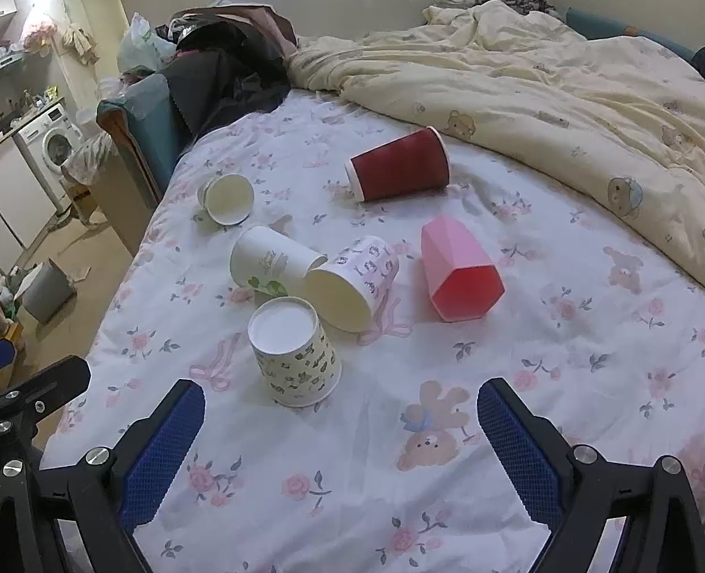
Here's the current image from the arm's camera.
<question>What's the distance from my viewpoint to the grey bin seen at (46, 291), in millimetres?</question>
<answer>roughly 1120 millimetres</answer>
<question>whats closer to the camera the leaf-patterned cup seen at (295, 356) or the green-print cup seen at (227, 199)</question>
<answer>the leaf-patterned cup</answer>
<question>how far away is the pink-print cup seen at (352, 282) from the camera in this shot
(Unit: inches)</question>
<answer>roughly 11.2 inches</answer>
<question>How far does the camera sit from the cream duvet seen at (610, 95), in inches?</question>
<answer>roughly 18.6 inches</answer>
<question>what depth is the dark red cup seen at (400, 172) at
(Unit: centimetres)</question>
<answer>roughly 43.2 centimetres</answer>
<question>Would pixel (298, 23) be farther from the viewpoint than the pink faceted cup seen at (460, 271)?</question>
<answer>yes</answer>
